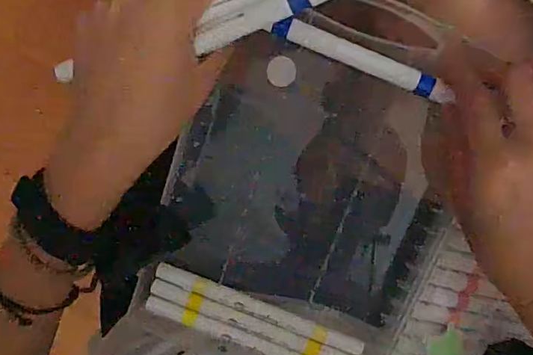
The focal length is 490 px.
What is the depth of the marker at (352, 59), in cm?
30.5
